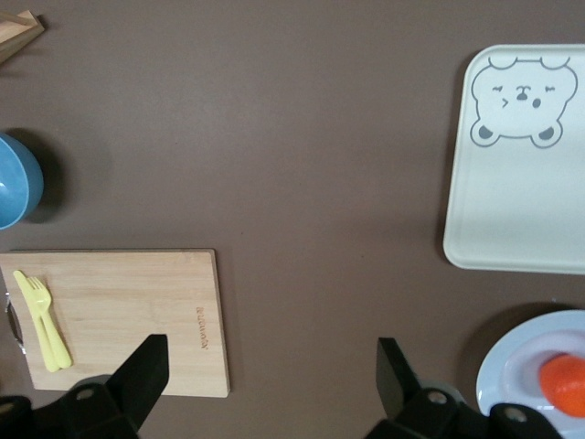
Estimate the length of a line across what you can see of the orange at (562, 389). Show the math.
True size ≈ 6.9 cm
Opposite edges: (562, 355), (562, 411)
Size in the image = 411 - 355 = 56 px
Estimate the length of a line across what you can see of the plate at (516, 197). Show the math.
True size ≈ 27.2 cm
Opposite edges: (514, 46), (514, 270)
Size in the image = 270 - 46 = 224 px
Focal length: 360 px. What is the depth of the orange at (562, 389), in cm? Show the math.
Distance from the camera = focal length · true size / size in the image = 360 · 6.9 / 56 = 44.4 cm
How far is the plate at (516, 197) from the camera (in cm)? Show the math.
Distance from the camera = focal length · true size / size in the image = 360 · 27.2 / 224 = 43.7 cm
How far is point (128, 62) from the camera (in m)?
0.446
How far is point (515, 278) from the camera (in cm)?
46.9
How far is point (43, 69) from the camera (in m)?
0.459
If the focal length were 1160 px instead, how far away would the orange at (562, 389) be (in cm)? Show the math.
Distance from the camera = focal length · true size / size in the image = 1160 · 6.9 / 56 = 142.9 cm
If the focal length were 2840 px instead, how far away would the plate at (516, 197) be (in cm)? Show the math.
Distance from the camera = focal length · true size / size in the image = 2840 · 27.2 / 224 = 344.9 cm
